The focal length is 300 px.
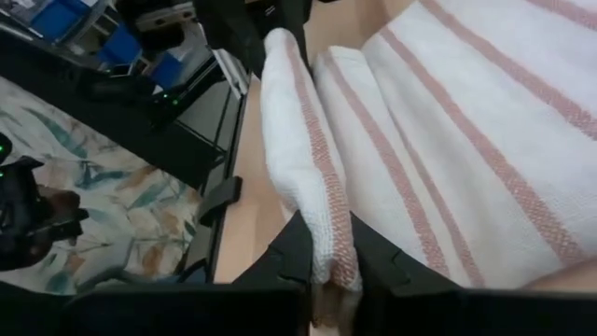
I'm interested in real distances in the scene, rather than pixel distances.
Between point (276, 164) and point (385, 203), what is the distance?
5.8 cm

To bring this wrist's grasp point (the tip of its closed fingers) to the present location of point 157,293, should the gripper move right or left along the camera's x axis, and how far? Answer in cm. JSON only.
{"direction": "left", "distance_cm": 2.7}

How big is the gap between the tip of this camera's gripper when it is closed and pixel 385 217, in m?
0.043

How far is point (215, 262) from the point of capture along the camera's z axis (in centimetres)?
24.7

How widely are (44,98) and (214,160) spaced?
1.158 meters

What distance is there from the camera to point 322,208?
3.66 inches

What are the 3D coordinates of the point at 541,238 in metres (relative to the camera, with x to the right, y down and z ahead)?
(0.087, 0.025, 0.107)

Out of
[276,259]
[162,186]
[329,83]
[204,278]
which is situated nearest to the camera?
[276,259]

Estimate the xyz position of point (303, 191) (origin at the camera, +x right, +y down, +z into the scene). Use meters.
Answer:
(0.002, 0.007, 0.102)

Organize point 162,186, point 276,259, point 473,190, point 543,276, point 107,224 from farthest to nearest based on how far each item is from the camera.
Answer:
point 162,186, point 107,224, point 473,190, point 543,276, point 276,259

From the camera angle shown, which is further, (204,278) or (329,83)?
(204,278)

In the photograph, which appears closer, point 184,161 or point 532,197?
point 532,197

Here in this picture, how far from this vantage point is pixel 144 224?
207.2 centimetres

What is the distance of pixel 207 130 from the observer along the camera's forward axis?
2592mm

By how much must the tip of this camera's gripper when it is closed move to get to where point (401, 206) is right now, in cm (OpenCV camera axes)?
(3.8, -0.1, 3.2)

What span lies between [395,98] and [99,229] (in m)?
2.193

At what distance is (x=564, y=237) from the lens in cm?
10.3

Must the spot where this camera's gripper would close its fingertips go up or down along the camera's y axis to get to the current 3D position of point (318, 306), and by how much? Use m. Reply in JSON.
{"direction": "down", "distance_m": 0.019}

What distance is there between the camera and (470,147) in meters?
0.142

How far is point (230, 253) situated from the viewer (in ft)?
0.777

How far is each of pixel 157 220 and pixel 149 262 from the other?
0.296 m

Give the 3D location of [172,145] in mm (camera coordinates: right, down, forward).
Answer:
(-969, -188, 2302)

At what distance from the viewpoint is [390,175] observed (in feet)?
0.503

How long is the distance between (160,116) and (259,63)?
0.436m

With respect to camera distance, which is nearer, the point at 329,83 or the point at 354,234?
the point at 354,234

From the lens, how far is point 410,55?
201mm

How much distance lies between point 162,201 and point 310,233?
2.368m
